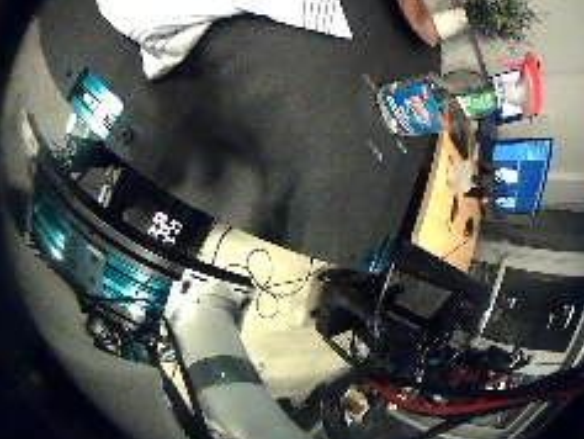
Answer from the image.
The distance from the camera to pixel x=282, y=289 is 53.7 inches.
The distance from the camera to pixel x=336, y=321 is 50.1 inches.
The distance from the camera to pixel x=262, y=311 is 53.3 inches.
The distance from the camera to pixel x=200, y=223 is 24.3 inches.
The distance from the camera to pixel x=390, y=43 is 9.6 inches.
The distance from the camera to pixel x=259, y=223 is 9.4 inches.
